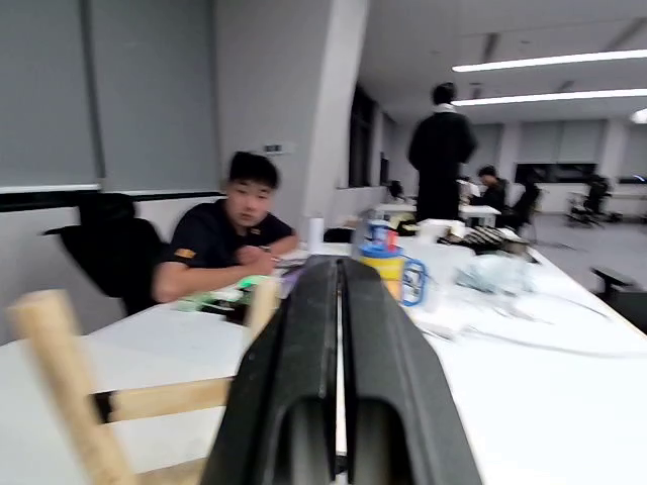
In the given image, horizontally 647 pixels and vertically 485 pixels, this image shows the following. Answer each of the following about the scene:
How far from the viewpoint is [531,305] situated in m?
0.814

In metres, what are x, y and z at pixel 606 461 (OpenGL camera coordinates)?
(0.330, -0.244, -0.358)

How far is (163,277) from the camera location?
86.9 centimetres

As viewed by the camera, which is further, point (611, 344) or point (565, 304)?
point (565, 304)

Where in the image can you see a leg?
(63, 375)

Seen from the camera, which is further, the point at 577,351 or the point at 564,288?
the point at 564,288

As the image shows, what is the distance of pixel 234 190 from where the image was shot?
1.104 m

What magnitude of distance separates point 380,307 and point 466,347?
639mm

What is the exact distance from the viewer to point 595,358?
57.6 cm

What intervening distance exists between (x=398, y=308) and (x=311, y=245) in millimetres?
1429

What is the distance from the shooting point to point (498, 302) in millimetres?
826

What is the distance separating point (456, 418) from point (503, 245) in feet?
5.228

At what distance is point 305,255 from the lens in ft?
4.547

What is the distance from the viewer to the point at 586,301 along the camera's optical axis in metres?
0.838

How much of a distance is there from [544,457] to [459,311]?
0.431 meters

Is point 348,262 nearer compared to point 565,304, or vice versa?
point 348,262

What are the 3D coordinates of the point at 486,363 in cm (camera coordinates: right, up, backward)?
(29.2, -19.7, -57.1)

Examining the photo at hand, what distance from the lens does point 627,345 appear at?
617 millimetres
